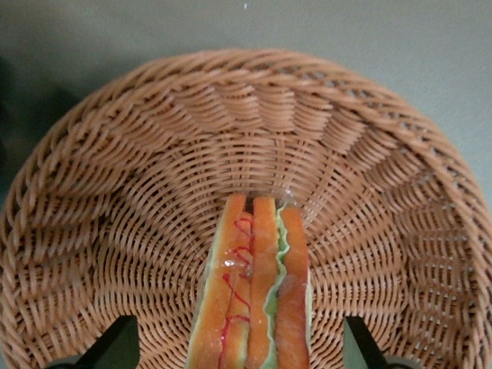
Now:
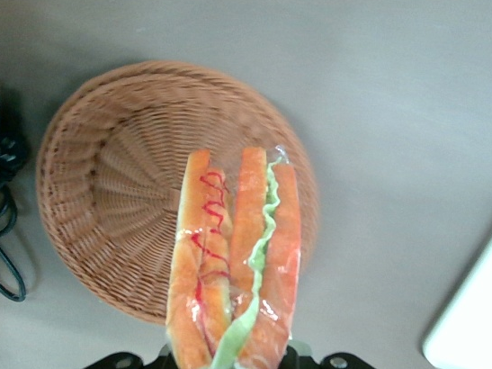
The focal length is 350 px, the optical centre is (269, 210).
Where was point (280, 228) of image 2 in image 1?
moved
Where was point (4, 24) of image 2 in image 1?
out of view
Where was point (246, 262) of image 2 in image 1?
moved
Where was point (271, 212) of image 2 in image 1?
moved
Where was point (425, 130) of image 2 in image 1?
out of view
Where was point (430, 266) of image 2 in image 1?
out of view
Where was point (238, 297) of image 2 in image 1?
moved
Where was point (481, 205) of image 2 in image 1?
out of view
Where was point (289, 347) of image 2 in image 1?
on the gripper
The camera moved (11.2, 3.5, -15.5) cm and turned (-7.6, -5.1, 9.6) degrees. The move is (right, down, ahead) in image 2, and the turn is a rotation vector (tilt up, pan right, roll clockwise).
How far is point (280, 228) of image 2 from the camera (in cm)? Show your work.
In image 1: it moved, so can't triangulate
Depth by eye ≈ 13.1 cm
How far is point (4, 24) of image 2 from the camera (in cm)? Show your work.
In image 1: out of view, so can't triangulate
Depth by eye ≈ 35.4 cm
